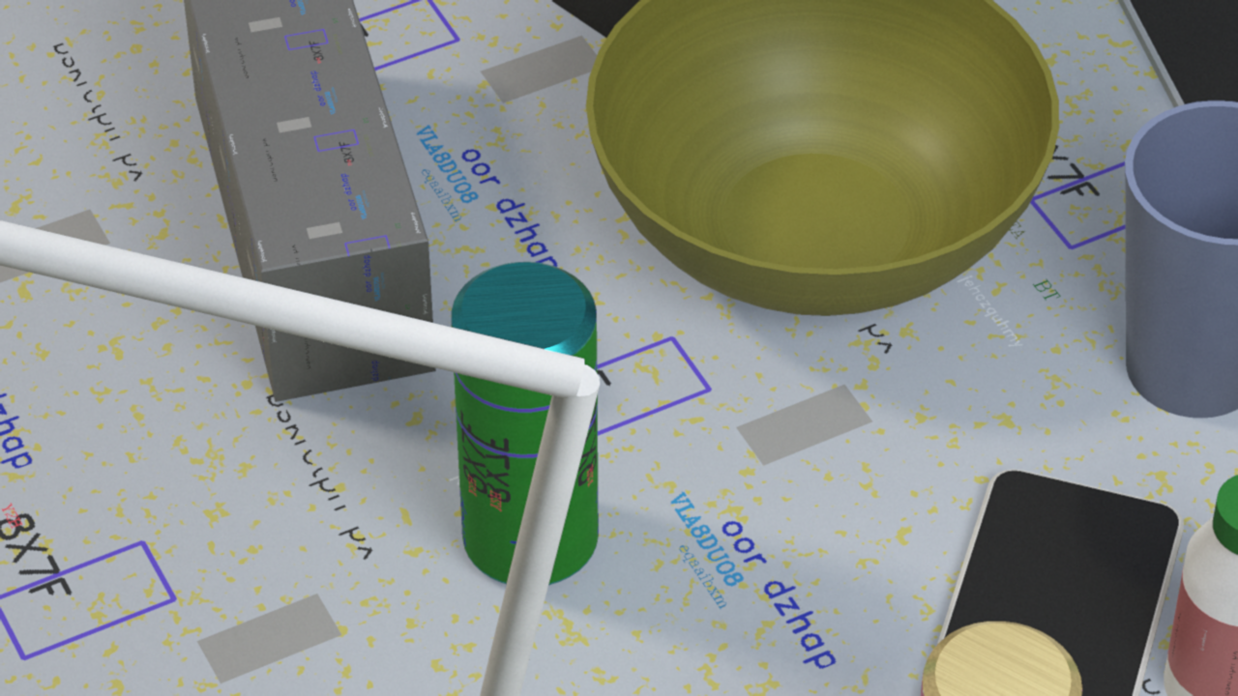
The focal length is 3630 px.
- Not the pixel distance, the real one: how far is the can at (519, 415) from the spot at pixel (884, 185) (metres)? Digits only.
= 0.28
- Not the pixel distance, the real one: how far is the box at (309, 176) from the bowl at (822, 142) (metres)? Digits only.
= 0.24
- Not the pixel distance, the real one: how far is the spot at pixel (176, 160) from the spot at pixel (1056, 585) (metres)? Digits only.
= 0.43
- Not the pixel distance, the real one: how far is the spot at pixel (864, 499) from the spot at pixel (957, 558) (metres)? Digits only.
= 0.05
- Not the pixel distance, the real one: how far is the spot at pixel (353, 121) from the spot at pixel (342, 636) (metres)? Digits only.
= 0.22
